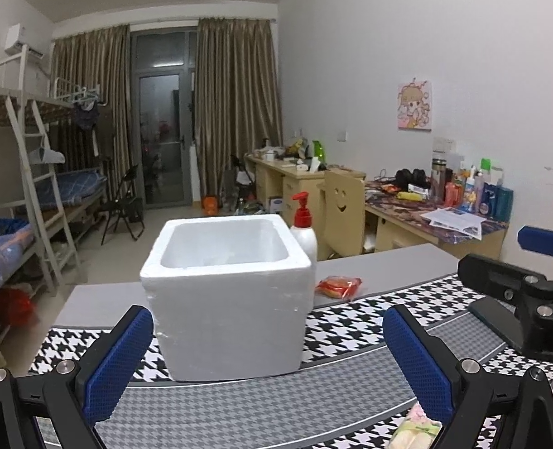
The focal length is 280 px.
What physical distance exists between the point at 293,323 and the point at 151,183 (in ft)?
12.783

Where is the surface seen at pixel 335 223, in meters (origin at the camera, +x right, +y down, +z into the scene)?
(0.305, -0.003, 1.424)

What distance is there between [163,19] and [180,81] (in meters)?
1.004

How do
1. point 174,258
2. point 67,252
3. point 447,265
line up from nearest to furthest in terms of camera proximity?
point 174,258 → point 447,265 → point 67,252

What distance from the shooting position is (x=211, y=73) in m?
3.301

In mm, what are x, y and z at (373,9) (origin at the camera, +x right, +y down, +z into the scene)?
(736, -1596, 1521)

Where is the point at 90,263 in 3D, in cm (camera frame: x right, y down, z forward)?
(-168.3, 35.2, 211.4)

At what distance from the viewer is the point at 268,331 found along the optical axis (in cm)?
28.9

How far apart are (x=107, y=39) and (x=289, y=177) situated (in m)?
3.265

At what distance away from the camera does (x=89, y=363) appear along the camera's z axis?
0.205 feet

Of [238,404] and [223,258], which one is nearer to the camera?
[238,404]

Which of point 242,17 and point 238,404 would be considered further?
point 242,17

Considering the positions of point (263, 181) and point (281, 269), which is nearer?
point (281, 269)

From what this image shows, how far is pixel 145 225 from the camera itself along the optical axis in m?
3.125

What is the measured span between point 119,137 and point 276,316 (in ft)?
12.358

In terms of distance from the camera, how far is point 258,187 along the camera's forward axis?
3.094 m

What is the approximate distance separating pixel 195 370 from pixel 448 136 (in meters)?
1.544

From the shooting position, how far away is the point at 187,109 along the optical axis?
3.516 m

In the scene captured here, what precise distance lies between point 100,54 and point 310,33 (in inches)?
108.59

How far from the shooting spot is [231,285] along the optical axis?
10.32 inches

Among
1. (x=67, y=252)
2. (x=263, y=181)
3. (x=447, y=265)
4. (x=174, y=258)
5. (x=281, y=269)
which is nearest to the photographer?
(x=281, y=269)

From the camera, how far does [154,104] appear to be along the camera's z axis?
3360 millimetres

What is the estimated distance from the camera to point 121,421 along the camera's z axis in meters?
0.222
